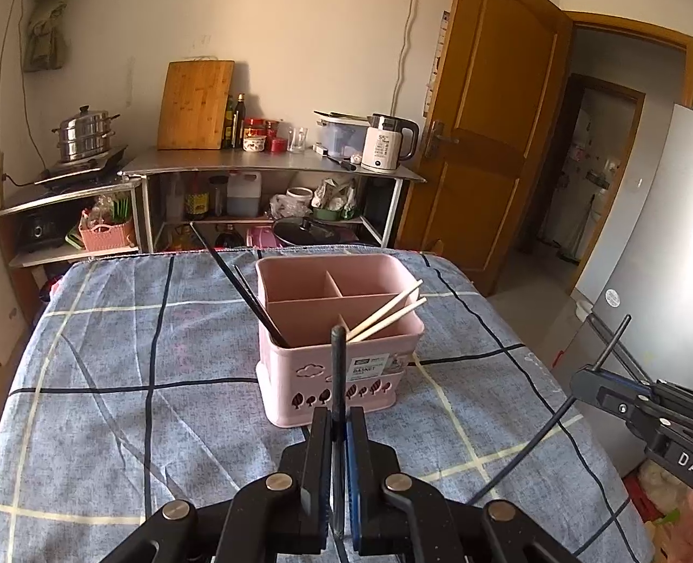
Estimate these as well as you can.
Which is nearer to us in this shot, the point at [341, 90] or the point at [127, 160]? -> the point at [127, 160]
Which is nearer to us in this shot, the point at [111, 189] or the point at [374, 536]? -> the point at [374, 536]
Which is nearer to us in this shot, the point at [547, 279] or the point at [186, 289]? -> the point at [186, 289]
Quick one: depth of the point at [435, 196]? Measure in m. -> 1.57 m
I'm wondering how far the point at [127, 160] is from the point at [186, 289]. Measure in m. -> 1.21 m
How distant is the point at [547, 279] from the point at [435, 196]? Measure in m. -> 1.88 m
